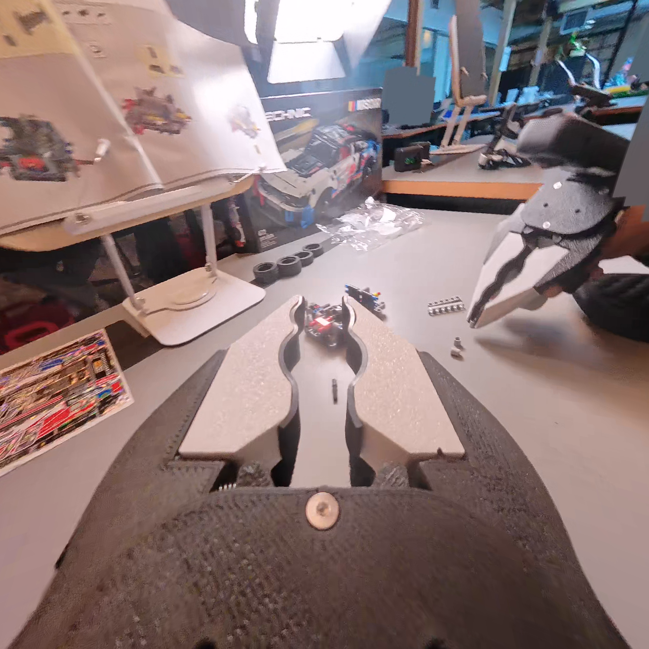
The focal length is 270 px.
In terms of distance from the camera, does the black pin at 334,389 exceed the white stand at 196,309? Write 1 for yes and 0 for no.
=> 0
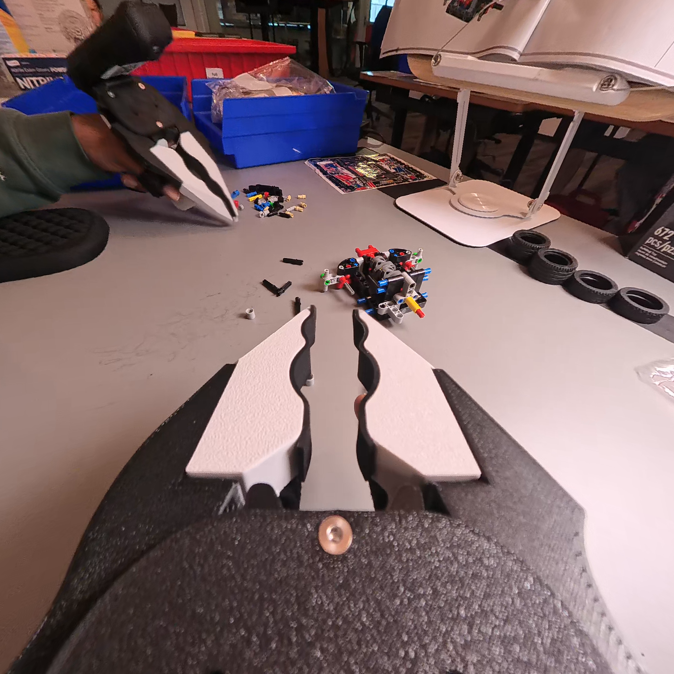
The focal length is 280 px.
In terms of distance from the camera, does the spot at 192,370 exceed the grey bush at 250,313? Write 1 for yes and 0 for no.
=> 0
